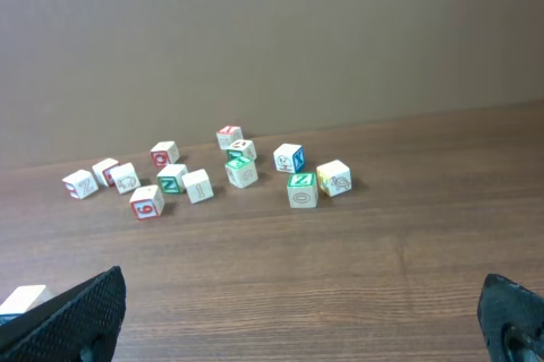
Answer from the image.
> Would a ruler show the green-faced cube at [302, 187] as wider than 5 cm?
no
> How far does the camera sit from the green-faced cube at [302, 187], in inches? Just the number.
16.6
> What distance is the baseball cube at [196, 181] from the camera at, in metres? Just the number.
0.470
